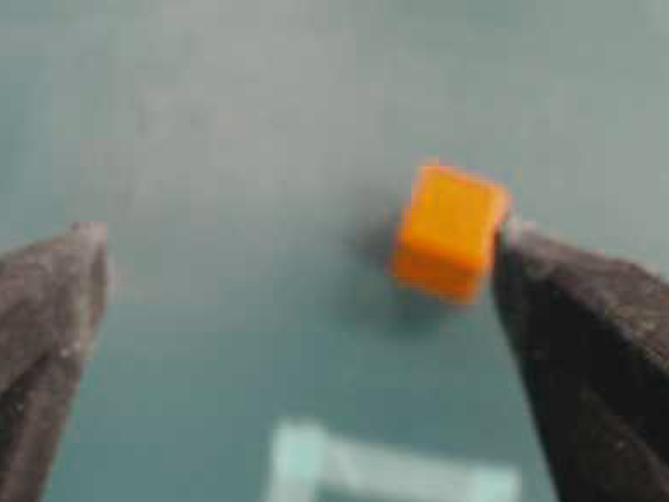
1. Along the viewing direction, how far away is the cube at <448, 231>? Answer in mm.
300
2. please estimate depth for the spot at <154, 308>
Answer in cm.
31.8
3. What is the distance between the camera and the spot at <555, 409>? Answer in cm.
14.2
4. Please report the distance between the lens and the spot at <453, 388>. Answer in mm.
315
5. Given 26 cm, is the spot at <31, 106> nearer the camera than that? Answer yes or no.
no
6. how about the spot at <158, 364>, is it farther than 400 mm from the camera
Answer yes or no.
no
